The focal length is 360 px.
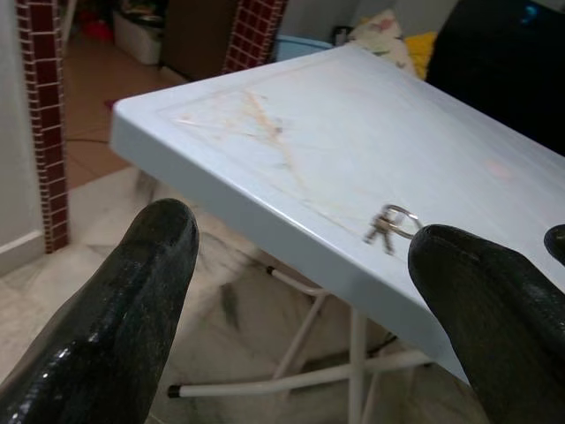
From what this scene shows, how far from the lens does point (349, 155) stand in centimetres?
40.4

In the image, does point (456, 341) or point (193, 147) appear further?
point (193, 147)

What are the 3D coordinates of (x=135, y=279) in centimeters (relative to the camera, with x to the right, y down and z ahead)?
(-2.7, 1.3, 6.4)

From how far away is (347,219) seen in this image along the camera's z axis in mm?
306

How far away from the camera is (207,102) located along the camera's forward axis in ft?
1.266

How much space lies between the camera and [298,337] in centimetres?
86.6

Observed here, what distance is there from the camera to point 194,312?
3.203ft

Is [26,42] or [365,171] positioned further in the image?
[26,42]

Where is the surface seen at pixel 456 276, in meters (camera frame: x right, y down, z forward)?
(0.039, 0.015, 0.081)

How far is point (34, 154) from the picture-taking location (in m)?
0.795

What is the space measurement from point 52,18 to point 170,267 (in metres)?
0.801

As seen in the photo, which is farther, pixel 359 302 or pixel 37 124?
pixel 37 124

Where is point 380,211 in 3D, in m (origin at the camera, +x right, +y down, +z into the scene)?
(0.090, 0.003, 0.336)

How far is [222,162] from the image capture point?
0.309 metres

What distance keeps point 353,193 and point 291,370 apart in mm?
750

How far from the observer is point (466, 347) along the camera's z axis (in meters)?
0.078

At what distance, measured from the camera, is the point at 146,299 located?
65 millimetres

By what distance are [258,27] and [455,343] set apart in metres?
1.469

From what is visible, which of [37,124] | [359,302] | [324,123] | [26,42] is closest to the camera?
[359,302]

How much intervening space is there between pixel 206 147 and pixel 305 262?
133mm

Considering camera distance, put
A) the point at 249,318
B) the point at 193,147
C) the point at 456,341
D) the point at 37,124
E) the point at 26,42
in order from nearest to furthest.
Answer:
the point at 456,341
the point at 193,147
the point at 26,42
the point at 37,124
the point at 249,318

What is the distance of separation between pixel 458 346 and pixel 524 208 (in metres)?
0.487

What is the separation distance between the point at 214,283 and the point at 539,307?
106.2 cm
